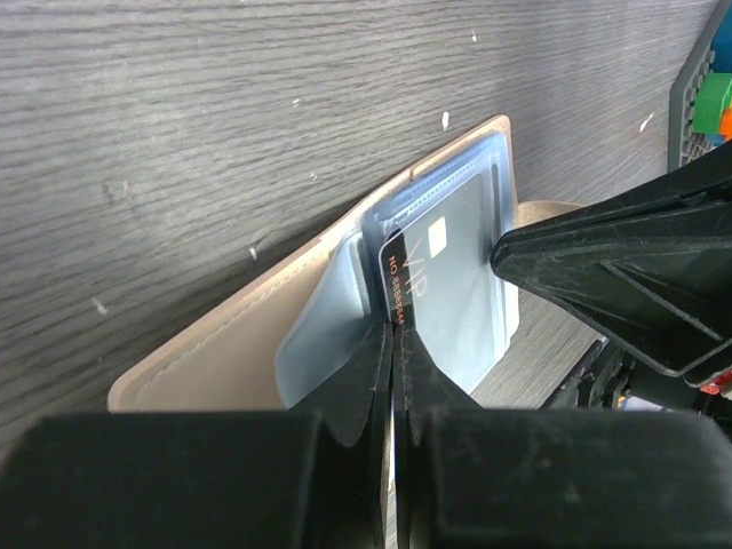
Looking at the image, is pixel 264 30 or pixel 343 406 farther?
pixel 264 30

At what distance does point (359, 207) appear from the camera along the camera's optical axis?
5.46 inches

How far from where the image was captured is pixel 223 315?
11.4cm

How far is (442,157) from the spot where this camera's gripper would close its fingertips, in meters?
0.062

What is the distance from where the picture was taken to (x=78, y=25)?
0.275 ft

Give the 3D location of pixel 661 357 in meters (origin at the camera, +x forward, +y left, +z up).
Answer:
(0.172, -0.108, -0.030)

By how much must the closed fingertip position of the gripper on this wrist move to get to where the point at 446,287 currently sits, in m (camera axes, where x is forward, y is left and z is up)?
(0.021, -0.021, 0.014)

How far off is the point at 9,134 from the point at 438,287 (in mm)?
120

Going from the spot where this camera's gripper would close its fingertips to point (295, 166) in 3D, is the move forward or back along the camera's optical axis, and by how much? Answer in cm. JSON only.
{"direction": "back", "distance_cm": 2.7}

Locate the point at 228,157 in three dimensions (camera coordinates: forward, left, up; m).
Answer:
(0.109, 0.030, 0.025)

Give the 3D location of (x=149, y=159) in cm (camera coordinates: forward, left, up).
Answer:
(9.7, 4.1, 2.2)

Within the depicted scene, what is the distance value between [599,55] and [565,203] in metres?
0.076

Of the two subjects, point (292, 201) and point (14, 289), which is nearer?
point (14, 289)

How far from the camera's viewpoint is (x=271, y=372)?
0.422 feet

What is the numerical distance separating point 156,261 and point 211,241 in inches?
0.49

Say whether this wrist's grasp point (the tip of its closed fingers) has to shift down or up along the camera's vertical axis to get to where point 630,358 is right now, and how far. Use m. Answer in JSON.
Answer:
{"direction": "down", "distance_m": 0.052}

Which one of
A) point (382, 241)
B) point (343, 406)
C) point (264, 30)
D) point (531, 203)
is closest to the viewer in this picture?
point (343, 406)

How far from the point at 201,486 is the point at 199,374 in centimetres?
8.6

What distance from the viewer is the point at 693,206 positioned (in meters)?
0.154

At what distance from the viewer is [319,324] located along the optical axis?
0.446 feet

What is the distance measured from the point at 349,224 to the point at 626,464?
0.111 metres

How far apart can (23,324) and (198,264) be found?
0.033 m

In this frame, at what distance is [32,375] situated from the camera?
9.2cm

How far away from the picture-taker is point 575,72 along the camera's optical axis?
222 mm

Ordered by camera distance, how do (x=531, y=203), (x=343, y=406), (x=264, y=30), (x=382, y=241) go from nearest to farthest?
(x=343, y=406)
(x=264, y=30)
(x=382, y=241)
(x=531, y=203)

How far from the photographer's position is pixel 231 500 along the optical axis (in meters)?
0.031

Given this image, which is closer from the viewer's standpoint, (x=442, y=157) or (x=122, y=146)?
(x=122, y=146)
